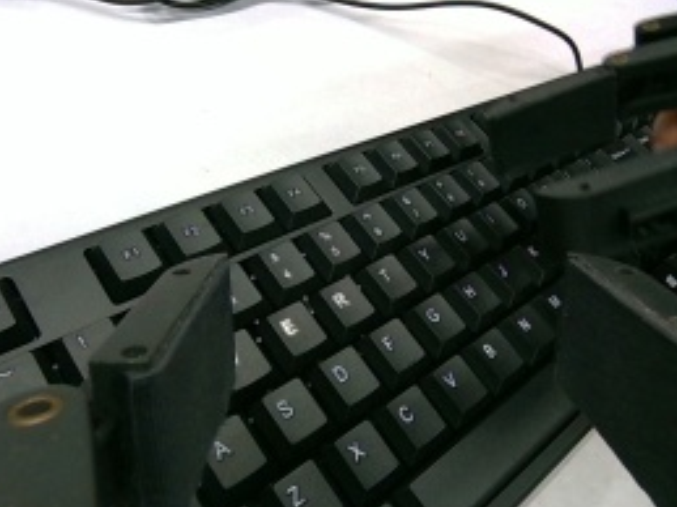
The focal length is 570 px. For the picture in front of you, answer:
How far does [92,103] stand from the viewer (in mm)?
217

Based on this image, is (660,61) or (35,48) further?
(35,48)

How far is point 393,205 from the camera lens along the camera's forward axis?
200mm

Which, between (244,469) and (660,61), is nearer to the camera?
(244,469)

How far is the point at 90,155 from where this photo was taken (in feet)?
0.662

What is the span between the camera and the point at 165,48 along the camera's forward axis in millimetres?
249

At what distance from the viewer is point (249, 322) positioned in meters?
0.160

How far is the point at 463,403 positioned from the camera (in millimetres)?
161

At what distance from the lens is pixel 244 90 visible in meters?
0.248

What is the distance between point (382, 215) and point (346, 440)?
7.9 centimetres

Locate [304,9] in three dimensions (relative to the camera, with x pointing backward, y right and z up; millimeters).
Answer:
(-302, -18, 130)

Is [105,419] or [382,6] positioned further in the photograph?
[382,6]

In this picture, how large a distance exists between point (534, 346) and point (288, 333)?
0.266ft

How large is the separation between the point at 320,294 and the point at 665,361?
11.3 centimetres

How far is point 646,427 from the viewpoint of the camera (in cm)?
6.8

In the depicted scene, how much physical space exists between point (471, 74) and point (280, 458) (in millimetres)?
244

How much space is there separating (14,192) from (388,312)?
0.412 ft

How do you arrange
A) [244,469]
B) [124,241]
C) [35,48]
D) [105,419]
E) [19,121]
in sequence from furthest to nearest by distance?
[35,48] > [19,121] > [124,241] > [244,469] > [105,419]

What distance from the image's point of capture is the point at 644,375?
6.8cm

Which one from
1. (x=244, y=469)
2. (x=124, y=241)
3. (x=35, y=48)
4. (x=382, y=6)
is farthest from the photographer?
(x=382, y=6)

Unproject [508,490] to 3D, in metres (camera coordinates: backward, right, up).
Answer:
(-0.156, 0.047, -0.066)

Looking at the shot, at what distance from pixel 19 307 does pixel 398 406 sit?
102 mm

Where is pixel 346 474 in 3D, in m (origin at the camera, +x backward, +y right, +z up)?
(-0.142, 0.002, -0.055)
